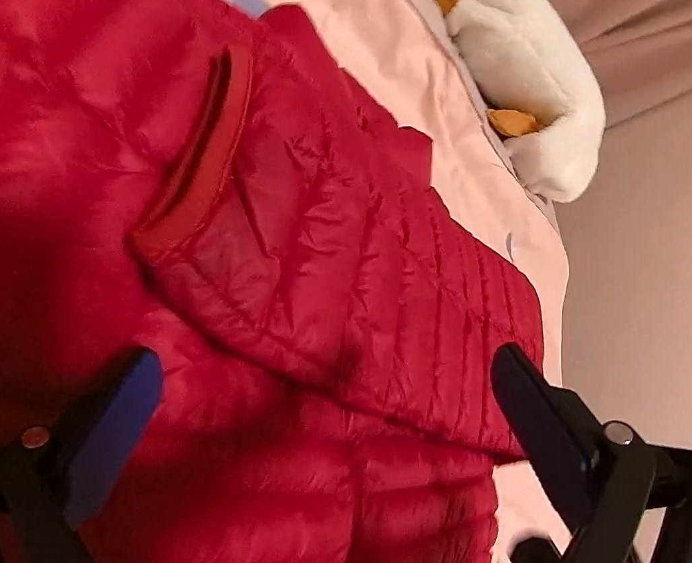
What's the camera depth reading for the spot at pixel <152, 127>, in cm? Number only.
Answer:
13.2
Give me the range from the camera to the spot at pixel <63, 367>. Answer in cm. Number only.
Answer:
9.9
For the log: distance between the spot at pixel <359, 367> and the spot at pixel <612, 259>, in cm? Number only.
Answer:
129.4
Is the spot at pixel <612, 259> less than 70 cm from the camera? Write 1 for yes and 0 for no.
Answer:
0
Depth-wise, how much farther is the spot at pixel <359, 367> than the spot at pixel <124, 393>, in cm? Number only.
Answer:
10.1
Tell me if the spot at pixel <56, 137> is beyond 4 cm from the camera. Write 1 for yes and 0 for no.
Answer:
1
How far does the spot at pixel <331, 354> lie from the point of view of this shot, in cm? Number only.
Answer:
17.6
